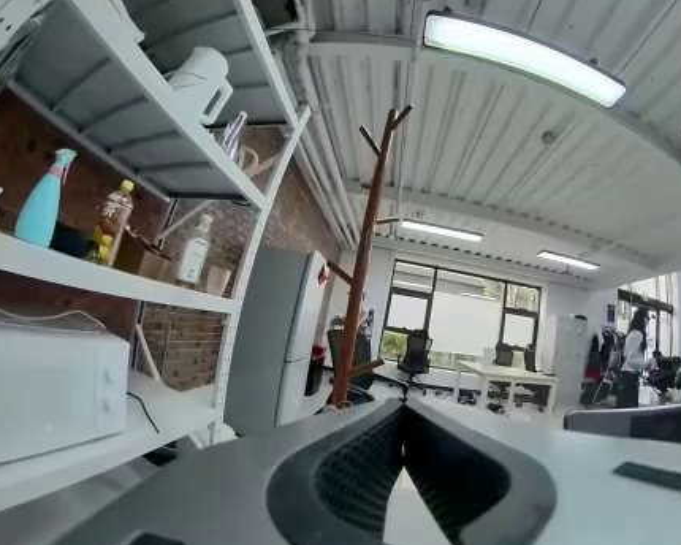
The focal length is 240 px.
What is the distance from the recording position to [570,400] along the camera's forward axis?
114.55 inches

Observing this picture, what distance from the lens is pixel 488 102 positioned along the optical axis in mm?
1456

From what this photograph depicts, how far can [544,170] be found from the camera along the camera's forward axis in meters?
1.806

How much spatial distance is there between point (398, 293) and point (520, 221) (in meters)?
2.437

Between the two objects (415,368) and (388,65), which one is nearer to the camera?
(388,65)

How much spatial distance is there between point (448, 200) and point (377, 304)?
7.485 feet

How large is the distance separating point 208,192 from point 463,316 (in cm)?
424.5

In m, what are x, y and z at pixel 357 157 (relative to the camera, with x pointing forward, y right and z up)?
(2.716, 0.158, 1.366)

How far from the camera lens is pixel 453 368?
148.50 inches

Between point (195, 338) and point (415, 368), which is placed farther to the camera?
point (415, 368)

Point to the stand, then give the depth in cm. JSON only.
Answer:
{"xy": [355, 285], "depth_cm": 56.7}

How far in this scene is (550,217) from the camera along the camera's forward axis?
243.2 cm

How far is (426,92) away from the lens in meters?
1.606

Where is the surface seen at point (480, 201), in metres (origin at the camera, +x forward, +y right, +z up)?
(2.731, 1.806, 0.970)

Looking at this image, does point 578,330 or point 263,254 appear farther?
point 578,330

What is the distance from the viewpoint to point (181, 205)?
130.6 centimetres

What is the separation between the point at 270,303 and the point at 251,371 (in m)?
0.515

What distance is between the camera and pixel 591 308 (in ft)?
10.878
